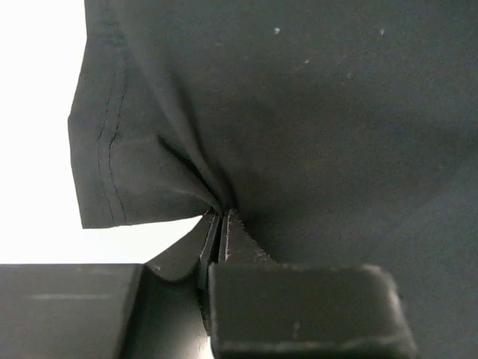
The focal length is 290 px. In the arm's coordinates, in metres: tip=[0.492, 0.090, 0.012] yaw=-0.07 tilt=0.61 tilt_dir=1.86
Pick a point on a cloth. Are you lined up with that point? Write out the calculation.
Cloth: pixel (321, 119)
Going straight down, the gripper lands at: (224, 213)
Gap right in the picture: about 0.045 m
Gap up in the picture: about 0.048 m
Picture right, in the arm's axes = (cos(yaw), sin(yaw)) = (cos(-0.07), sin(-0.07)) = (0.998, -0.070)
Picture up, in the arm's axes = (-sin(yaw), cos(yaw)) = (0.070, 0.998)
Move = gap right * picture right + gap up * picture up = 0.045 * (0.998, -0.070) + 0.048 * (0.070, 0.998) = (0.048, 0.045) m
Goal = tip + move = (0.492, 0.090) + (0.048, 0.045) = (0.540, 0.135) m
Length of the move = sqrt(0.048^2 + 0.045^2) = 0.066 m
Lined up (within 0.02 m)? 0.066 >= 0.02, so no
